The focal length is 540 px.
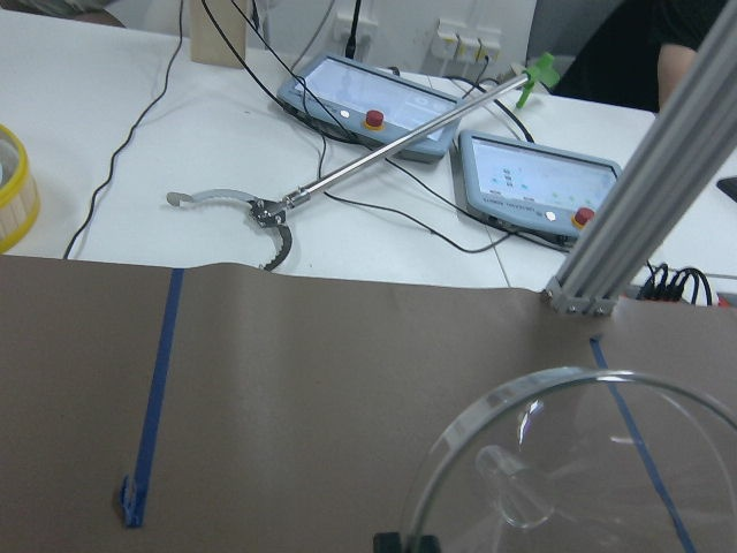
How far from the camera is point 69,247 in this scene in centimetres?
60.5

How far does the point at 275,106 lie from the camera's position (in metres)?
0.89

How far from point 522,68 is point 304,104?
1.449 feet

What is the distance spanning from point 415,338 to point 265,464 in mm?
174

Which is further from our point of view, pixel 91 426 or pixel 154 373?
pixel 154 373

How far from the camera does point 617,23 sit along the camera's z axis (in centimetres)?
134.8

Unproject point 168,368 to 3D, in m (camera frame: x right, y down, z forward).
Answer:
(-0.153, 0.068, 0.409)

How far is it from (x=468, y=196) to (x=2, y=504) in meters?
0.65

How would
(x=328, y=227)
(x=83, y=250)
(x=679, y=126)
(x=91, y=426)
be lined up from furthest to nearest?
(x=328, y=227) → (x=83, y=250) → (x=679, y=126) → (x=91, y=426)

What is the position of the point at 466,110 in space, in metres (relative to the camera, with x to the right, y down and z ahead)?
(0.167, -0.289, 0.911)

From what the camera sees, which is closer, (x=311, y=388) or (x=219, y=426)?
(x=219, y=426)

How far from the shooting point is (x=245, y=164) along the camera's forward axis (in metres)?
0.78

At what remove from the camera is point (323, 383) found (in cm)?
42.9

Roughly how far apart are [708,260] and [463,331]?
55.2cm

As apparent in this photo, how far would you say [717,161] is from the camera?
40.8 cm

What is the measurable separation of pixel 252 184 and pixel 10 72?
42.8 centimetres

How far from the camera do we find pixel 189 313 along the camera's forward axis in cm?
44.7

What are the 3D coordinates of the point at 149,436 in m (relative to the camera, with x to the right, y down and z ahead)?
(-0.152, 0.108, 0.370)

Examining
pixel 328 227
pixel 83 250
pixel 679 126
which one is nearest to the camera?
pixel 679 126

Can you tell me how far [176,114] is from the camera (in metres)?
0.82

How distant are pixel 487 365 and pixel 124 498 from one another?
0.986 feet

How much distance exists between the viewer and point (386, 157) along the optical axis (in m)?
0.80
